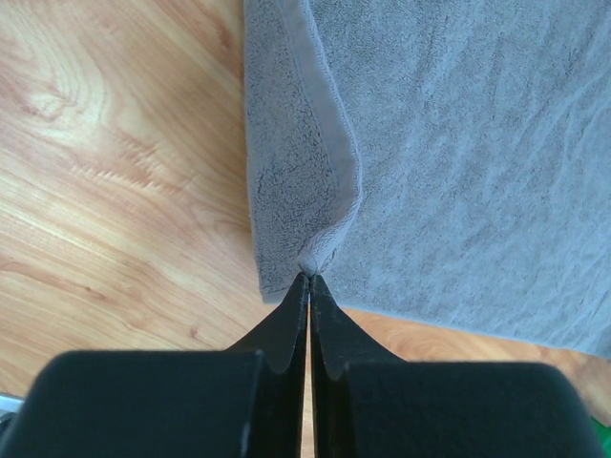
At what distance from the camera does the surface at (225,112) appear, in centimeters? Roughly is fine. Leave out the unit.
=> 23
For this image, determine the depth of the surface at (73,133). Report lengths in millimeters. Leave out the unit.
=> 199
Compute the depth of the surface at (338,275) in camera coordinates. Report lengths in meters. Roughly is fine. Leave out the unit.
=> 0.30
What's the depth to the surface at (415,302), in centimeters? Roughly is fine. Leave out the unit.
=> 35
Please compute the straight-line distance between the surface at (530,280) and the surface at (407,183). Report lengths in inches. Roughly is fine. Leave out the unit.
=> 8
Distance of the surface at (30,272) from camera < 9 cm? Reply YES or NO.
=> NO
